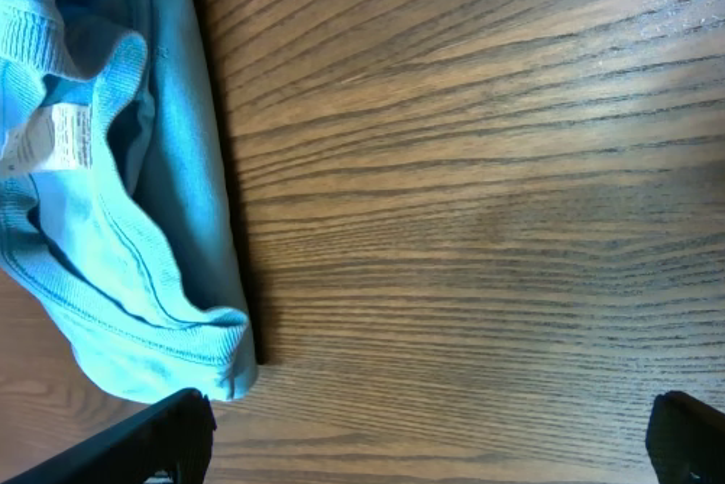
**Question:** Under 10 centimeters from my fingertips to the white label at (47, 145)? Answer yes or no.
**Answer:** No.

